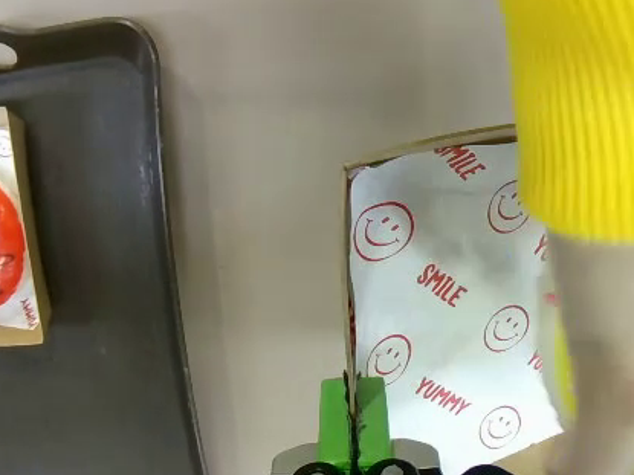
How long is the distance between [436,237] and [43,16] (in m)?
0.29

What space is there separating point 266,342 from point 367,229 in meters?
0.22

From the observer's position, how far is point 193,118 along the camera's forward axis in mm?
315

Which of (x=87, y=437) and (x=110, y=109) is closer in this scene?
(x=110, y=109)

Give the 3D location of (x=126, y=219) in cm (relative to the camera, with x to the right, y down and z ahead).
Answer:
(-11.7, -1.1, 32.7)

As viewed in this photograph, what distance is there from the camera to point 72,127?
0.32 m

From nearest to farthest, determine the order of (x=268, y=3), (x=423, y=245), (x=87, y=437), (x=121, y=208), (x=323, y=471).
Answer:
(x=323, y=471)
(x=423, y=245)
(x=268, y=3)
(x=121, y=208)
(x=87, y=437)

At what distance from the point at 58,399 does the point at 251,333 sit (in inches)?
6.16

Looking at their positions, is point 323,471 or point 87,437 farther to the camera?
point 87,437

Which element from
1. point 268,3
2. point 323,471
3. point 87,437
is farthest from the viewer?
point 87,437

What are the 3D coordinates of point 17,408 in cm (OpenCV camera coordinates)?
(-22.8, 12.7, 36.3)

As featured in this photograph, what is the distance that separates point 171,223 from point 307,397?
0.468 feet

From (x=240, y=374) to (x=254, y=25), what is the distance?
21.8 centimetres

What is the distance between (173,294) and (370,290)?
8.49 inches

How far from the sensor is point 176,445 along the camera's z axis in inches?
14.35

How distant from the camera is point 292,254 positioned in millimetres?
333

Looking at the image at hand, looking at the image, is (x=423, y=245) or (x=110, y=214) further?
(x=110, y=214)

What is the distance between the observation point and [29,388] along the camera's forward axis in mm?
358

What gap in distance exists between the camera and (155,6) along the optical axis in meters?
0.30

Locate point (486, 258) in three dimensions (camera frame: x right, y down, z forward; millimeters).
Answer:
(47, 6, 150)

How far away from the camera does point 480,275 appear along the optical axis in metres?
0.15

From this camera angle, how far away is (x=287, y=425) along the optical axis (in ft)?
1.19

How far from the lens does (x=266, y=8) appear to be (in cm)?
29.9
